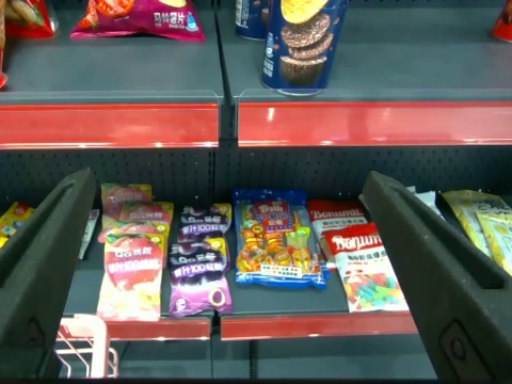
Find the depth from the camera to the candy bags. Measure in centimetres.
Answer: About 65.1 cm.
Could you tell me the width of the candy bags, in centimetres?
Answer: About 11.4 cm.
